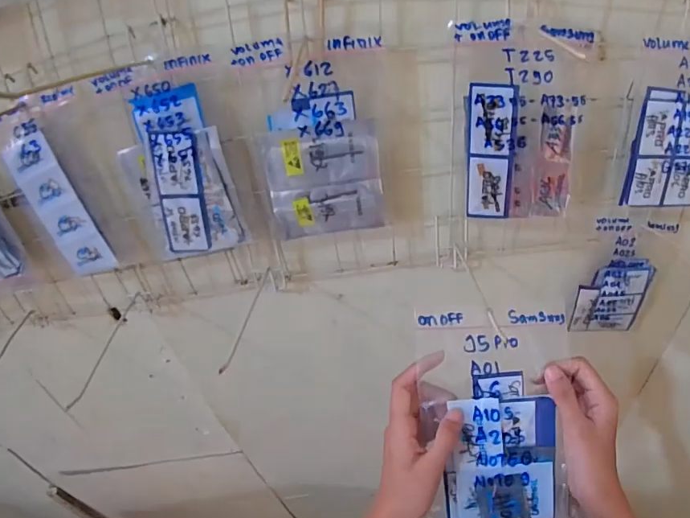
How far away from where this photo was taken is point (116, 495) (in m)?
0.905

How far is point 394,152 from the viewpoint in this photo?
0.453 meters

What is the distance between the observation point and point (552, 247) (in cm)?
53.3

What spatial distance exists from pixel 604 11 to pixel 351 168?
0.882 feet

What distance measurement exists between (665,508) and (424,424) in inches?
27.19

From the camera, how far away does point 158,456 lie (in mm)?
810

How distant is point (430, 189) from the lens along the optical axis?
48.0cm

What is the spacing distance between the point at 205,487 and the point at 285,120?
2.654 feet

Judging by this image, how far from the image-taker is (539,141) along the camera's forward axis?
40.5cm

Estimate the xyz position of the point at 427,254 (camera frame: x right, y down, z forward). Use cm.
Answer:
(9.0, -0.5, 53.5)

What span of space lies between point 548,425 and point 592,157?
0.910 ft

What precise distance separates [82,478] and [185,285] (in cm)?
61.2

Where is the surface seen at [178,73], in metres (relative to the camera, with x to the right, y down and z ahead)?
(-0.143, -0.149, 0.370)

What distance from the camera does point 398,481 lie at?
13.84 inches

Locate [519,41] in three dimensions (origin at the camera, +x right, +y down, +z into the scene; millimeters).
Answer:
(132, -178, 353)

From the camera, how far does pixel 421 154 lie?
1.485 ft

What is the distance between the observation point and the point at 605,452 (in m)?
0.314

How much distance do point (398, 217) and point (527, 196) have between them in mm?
134
